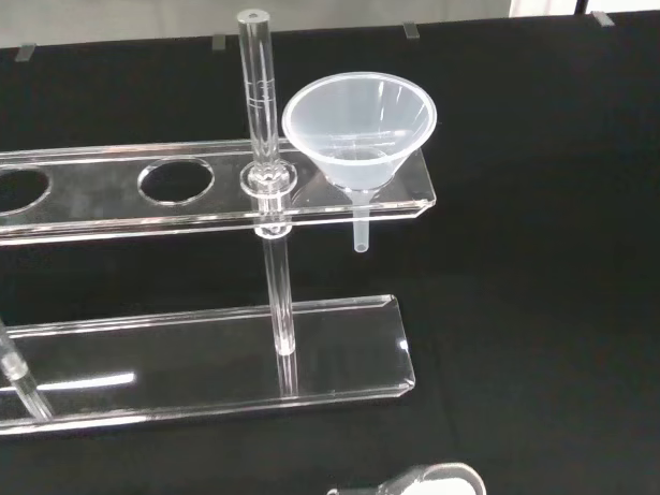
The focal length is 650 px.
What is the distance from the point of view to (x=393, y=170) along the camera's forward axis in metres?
0.38

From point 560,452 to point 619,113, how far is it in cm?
46.7

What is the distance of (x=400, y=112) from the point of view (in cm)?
41.2

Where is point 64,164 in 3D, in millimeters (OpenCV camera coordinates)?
(-166, -52, 414)

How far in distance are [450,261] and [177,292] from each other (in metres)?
0.25

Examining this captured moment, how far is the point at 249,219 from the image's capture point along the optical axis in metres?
0.38

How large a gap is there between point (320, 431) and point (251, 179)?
199mm

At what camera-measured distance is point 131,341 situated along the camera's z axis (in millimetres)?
542

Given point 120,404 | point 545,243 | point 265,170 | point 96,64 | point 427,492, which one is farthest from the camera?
point 96,64

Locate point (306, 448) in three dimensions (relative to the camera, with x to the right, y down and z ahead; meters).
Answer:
(-0.017, 0.145, 0.474)

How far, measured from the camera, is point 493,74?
2.767 ft

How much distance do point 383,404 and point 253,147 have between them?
0.23 metres

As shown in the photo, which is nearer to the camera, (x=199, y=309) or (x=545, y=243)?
(x=199, y=309)

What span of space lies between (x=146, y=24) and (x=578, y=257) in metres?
0.87

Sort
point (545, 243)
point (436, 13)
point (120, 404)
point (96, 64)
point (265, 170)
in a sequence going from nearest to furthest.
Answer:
point (265, 170) → point (120, 404) → point (545, 243) → point (96, 64) → point (436, 13)

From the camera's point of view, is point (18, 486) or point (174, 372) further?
point (174, 372)

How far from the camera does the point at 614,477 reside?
18.04 inches

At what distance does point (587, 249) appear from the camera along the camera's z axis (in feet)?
2.03

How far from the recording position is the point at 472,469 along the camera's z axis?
1.516 feet

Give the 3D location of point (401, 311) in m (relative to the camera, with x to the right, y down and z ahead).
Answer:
(0.062, 0.056, 0.565)

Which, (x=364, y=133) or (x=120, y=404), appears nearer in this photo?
(x=364, y=133)

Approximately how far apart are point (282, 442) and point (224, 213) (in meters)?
0.19

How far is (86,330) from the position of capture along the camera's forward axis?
0.55m
